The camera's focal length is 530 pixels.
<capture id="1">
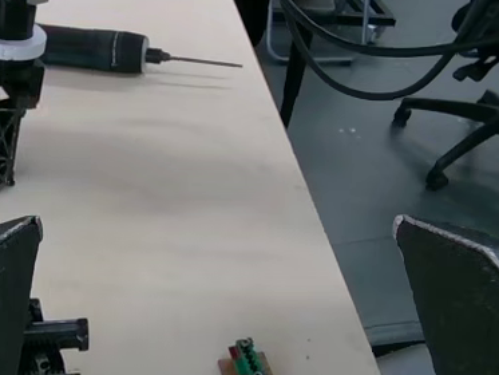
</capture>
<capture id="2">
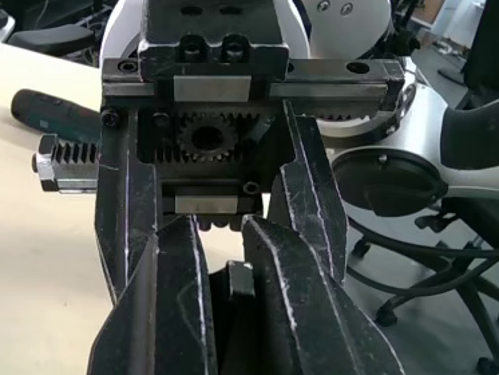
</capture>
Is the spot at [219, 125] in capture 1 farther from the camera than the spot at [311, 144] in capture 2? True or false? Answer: True.
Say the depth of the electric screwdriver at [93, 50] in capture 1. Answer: Roughly 49.1 cm.
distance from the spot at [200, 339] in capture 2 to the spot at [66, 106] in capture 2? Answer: Roughly 48.8 cm.
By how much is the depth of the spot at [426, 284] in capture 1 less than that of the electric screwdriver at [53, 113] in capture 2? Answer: 40.4 cm.
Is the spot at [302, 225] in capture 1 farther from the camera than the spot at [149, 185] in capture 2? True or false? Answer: True.
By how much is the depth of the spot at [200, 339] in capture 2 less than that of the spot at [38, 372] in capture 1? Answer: 14.6 cm.
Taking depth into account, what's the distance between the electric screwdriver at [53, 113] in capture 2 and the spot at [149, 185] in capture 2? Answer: Roughly 42.7 cm.
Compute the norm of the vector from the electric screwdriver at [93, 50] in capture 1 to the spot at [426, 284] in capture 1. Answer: Roughly 45.9 cm.
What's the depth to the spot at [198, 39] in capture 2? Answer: Roughly 11.8 cm.
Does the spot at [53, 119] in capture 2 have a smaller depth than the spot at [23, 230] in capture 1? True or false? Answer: False.
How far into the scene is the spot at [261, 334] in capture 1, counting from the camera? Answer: Roughly 31.3 cm.
